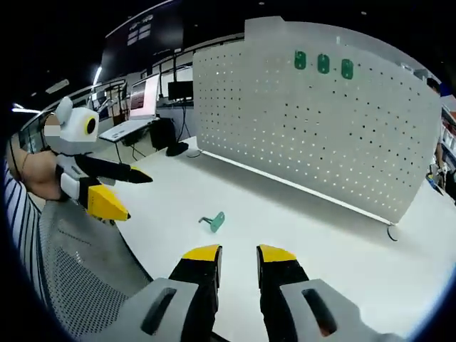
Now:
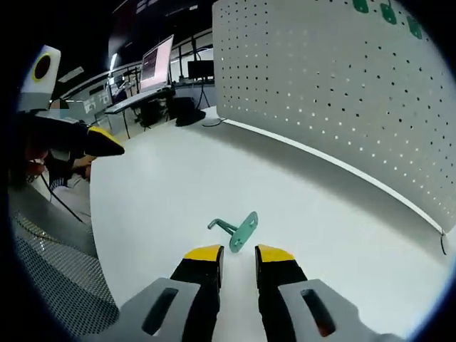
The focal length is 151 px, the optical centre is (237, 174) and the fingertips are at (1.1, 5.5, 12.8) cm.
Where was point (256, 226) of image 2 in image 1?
[224, 220]
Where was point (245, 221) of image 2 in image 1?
[217, 216]
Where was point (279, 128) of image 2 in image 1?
[246, 158]
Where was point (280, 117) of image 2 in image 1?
[246, 150]
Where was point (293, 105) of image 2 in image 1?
[260, 139]
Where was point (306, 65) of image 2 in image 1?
[273, 108]
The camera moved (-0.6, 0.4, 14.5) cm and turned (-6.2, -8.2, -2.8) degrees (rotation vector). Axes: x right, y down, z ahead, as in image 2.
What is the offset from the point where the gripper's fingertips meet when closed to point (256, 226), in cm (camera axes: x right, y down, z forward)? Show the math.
In image 1: (224, 220)
Lens distortion: small
With the camera's turn undone = (224, 220) rotated by (6.2, 8.2, 2.8) degrees = (244, 202)
Parallax in y = 202 - 226 = -24 px
Pixels from centre = 202 - 174 = 28 px
Depth = (focal length * move down - pixels from centre * move ahead) / parallax = (151 * 0.4 - 28 * 14.5) / (-24) = (60.4 - 406) / (-24) = -345.6 / (-24) = 14.4 cm
Right of the camera ≈ 2.0 cm
Down from the camera ≈ 5.2 cm
Offset = (right, down, depth) - fingertips = (2.0, 5.2, 14.4) - (1.1, 5.5, 12.8) = (0.9, -0.3, 1.6) cm
Between the fingers? no
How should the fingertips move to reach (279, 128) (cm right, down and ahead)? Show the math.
In image 1: (246, 158)
Lens distortion: too large to triangulate
Depth ≈ 29.4 cm
Right of the camera ≈ 8.8 cm
Down from the camera ≈ -9.6 cm
Offset = (right, down, depth) - fingertips = (8.8, -9.6, 29.4) - (1.1, 5.5, 12.8) = (7.7, -15.1, 16.6) cm
Between the fingers? no
